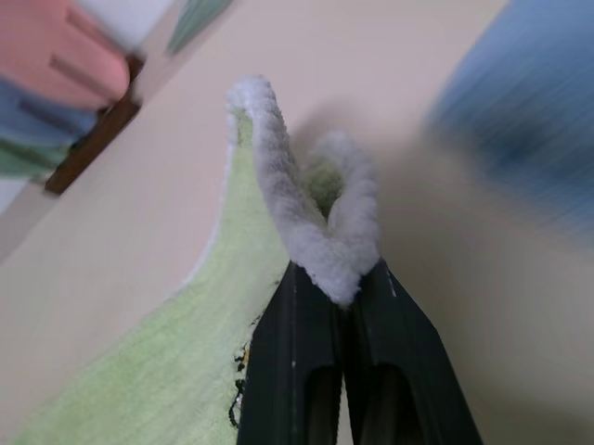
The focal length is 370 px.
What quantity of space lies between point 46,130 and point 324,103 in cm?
39.1

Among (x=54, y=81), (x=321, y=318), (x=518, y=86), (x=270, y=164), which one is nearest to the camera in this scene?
(x=321, y=318)

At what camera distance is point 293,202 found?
77 millimetres

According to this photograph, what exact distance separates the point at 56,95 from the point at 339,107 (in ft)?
1.23

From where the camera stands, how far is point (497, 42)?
11.2 cm

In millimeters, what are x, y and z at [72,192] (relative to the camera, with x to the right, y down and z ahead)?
(-293, -40, 484)

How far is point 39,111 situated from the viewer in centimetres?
41.5

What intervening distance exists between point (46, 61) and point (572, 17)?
464 millimetres

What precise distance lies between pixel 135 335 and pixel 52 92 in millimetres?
331

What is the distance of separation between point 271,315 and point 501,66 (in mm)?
107

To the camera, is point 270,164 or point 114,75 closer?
point 270,164

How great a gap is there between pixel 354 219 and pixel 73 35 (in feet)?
1.65

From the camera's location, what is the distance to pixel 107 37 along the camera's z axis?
0.48 m

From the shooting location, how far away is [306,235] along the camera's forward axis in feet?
0.23

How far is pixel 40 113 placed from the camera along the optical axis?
1.367 feet

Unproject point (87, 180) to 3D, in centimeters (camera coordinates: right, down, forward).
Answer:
(-25.9, -5.3, 46.0)

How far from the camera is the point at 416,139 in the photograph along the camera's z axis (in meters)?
0.15

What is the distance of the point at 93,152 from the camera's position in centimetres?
46.6

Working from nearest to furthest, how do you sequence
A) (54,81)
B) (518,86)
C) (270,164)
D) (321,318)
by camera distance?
(321,318)
(270,164)
(518,86)
(54,81)

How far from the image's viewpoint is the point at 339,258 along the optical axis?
6.7 cm

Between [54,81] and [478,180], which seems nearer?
[478,180]

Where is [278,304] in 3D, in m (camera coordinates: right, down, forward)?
(-0.002, 0.015, 0.065)

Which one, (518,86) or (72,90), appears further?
(72,90)
